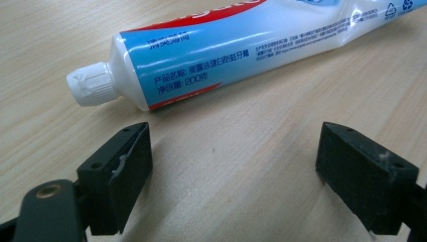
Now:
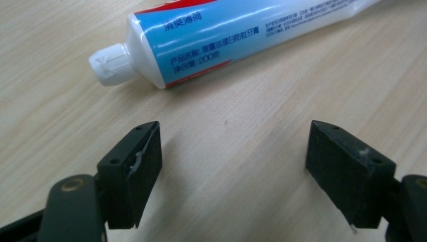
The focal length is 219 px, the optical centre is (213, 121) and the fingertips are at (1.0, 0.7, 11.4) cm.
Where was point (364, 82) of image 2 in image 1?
[359, 110]
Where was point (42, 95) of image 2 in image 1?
[13, 115]
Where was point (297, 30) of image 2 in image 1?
[288, 56]
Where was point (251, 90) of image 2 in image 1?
[241, 116]
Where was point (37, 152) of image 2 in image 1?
out of view
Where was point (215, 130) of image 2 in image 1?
[202, 157]
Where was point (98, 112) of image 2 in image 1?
[74, 135]
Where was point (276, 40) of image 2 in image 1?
[267, 65]
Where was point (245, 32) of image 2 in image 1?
[234, 54]
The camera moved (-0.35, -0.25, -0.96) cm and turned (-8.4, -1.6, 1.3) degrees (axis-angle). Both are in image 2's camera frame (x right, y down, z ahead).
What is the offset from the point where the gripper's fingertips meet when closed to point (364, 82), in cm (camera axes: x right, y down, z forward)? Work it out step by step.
In image 1: (359, 110)
Lens distortion: small
With the camera's turn undone = (359, 110) rotated by (8.4, 1.6, -1.3) degrees = (370, 73)
Shift in y = 73 − 82 = -9 px, too small to triangulate
Depth by eye ≈ 12.7 cm
Right of the camera = (x − centre x) × depth ÷ focal length = (364 − 213) × 12.7 ÷ 219 = 8.8 cm
Down from the camera = (y − centre y) × depth ÷ focal length = (82 − 121) × 12.7 ÷ 219 = -2.3 cm
From the fingertips = (right, down, depth) − fingertips = (8.8, -2.3, 12.7) − (1.0, 0.7, 11.4) = (7.8, -3.0, 1.3) cm
Between the fingers? no
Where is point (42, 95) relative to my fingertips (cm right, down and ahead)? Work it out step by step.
In image 1: (13, 115)
Lens distortion: small
With the camera's turn undone = (13, 115) rotated by (8.4, 1.6, -1.3) degrees = (21, 88)
Shift in x = 21 − 42 = -21 px
Pixels from centre = 21 − 213 = -192 px
Depth = (focal length × move right − pixels from centre × move ahead) ÷ shift = (219 × (-0.35) − (-192) × (-0.96)) ÷ (-21) = (-76.65 − 184.32) ÷ (-21) = -260.97 ÷ (-21) = 12.4 cm
Right of the camera = (x − centre x) × depth ÷ focal length = (42 − 213) × 12.4 ÷ 219 = -9.7 cm
Down from the camera = (y − centre y) × depth ÷ focal length = (95 − 121) × 12.4 ÷ 219 = -1.5 cm
From the fingertips = (right, down, depth) − fingertips = (-9.7, -1.5, 12.4) − (1.0, 0.7, 11.4) = (-10.7, -2.2, 1.0) cm
Between the fingers? no
